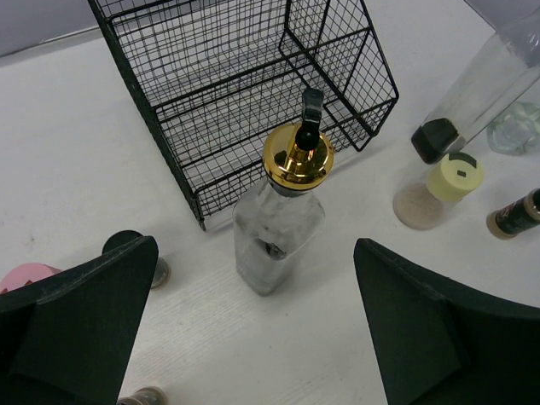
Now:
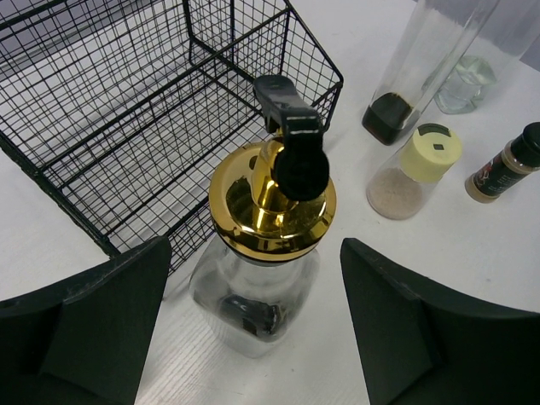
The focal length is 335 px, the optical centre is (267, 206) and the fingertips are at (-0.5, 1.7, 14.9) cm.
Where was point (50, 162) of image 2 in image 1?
[155, 106]
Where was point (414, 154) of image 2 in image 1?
[438, 174]
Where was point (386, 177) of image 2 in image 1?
[414, 190]
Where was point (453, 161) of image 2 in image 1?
[471, 189]
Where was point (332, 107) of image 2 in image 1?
[384, 117]
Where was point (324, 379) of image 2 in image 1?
[309, 330]
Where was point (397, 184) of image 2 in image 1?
[422, 198]
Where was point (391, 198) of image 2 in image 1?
[413, 208]
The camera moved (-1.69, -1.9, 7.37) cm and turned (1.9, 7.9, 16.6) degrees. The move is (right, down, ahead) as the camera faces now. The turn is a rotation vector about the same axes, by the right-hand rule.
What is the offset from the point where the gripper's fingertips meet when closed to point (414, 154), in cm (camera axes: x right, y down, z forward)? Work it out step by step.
Match in image 1: (438, 174)
Lens distortion: small
Corrected for the turn = (438, 174) rotated by (-1.9, -7.9, -16.6) degrees = (370, 148)
Parallax in x = 370 − 414 = -44 px
Pixels from centre = 370 − 267 = 103 px
Depth = (focal length × move right − pixels from centre × move ahead) ÷ parallax = (335 × (-1.69) − 103 × 7.37) ÷ (-44) = (-566.15 − 759.11) ÷ (-44) = -1325.26 ÷ (-44) = 30.1 cm
Right of the camera = (x − centre x) × depth ÷ focal length = (414 − 267) × 30.1 ÷ 335 = 13.2 cm
Down from the camera = (y − centre y) × depth ÷ focal length = (154 − 206) × 30.1 ÷ 335 = -4.7 cm
Offset = (right, down, depth) − fingertips = (13.2, -4.7, 30.1) − (-0.5, 1.7, 14.9) = (13.7, -6.4, 15.2) cm
Between the fingers? no
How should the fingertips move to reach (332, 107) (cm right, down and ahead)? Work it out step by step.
Match in image 1: (384, 117)
Lens distortion: small
Corrected for the turn = (384, 117) rotated by (-1.9, -7.9, -16.6) degrees = (307, 109)
Parallax in x = 307 − 332 = -25 px
Pixels from centre = 307 − 267 = 40 px
Depth = (focal length × move right − pixels from centre × move ahead) ÷ parallax = (335 × (-1.69) − 40 × 7.37) ÷ (-25) = (-566.15 − 294.8) ÷ (-25) = -860.95 ÷ (-25) = 34.4 cm
Right of the camera = (x − centre x) × depth ÷ focal length = (332 − 267) × 34.4 ÷ 335 = 6.7 cm
Down from the camera = (y − centre y) × depth ÷ focal length = (107 − 206) × 34.4 ÷ 335 = -10.2 cm
Offset = (right, down, depth) − fingertips = (6.7, -10.2, 34.4) − (-0.5, 1.7, 14.9) = (7.2, -11.9, 19.5) cm
Between the fingers? no
